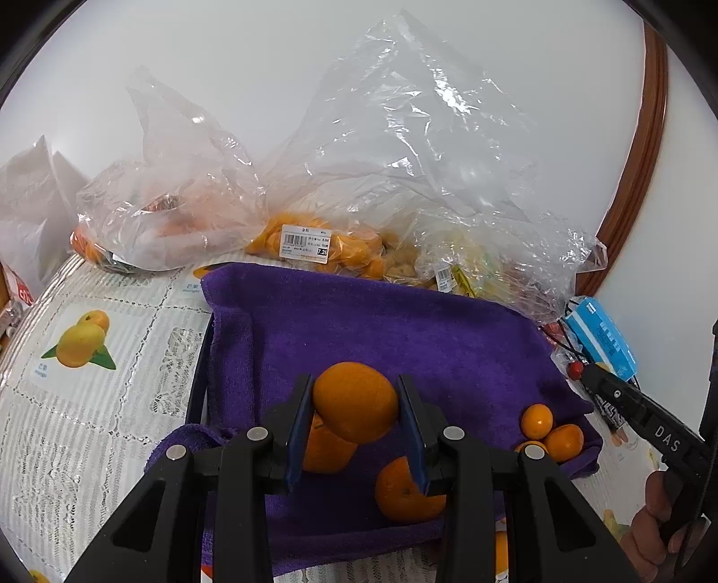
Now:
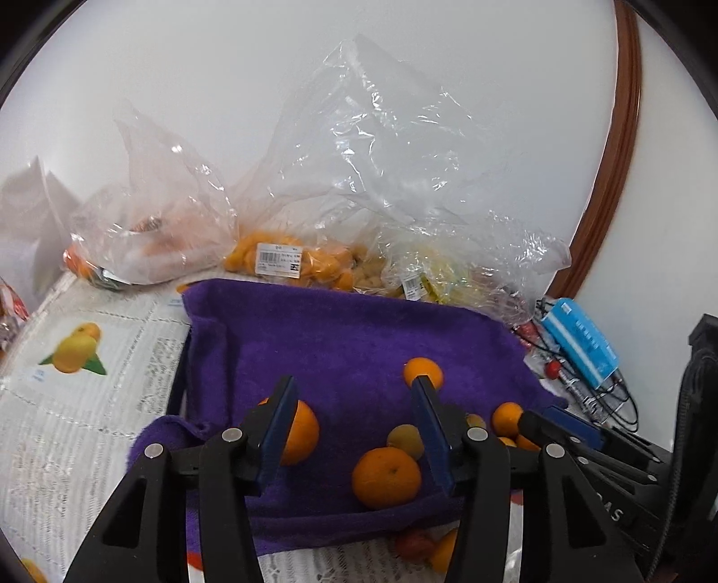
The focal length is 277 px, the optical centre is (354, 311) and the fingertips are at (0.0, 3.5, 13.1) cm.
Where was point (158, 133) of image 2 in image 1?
[178, 103]
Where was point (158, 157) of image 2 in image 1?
[177, 129]
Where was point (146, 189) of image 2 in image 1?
[162, 164]
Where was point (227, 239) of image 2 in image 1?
[254, 219]
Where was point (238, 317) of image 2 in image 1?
[264, 305]
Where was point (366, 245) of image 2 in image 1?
[397, 232]
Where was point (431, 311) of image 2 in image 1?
[466, 304]
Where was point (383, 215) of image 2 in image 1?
[438, 202]
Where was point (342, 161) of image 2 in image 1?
[395, 140]
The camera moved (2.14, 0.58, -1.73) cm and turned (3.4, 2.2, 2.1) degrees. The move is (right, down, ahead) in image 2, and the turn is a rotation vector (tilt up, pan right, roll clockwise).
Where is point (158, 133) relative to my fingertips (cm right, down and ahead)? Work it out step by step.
Same point in image 1: (178, 103)
Lens distortion: too large to triangulate
Estimated depth ~ 14.6 cm
Right of the camera ~ -16.0 cm
Down from the camera ~ -14.5 cm
From the fingertips = (right, down, depth) - fingertips = (-16.0, -14.5, 14.6) - (0.0, 3.5, 13.1) = (-16.0, -18.0, 1.5) cm
Between the fingers? no
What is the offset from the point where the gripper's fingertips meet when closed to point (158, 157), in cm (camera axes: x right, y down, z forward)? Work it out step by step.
Same point in image 1: (177, 129)
Lens distortion: too large to triangulate
Estimated depth ~ 15.7 cm
Right of the camera ~ -16.1 cm
Down from the camera ~ -12.6 cm
From the fingertips = (right, down, depth) - fingertips = (-16.1, -12.6, 15.7) - (0.0, 3.5, 13.1) = (-16.1, -16.1, 2.6) cm
Between the fingers? no
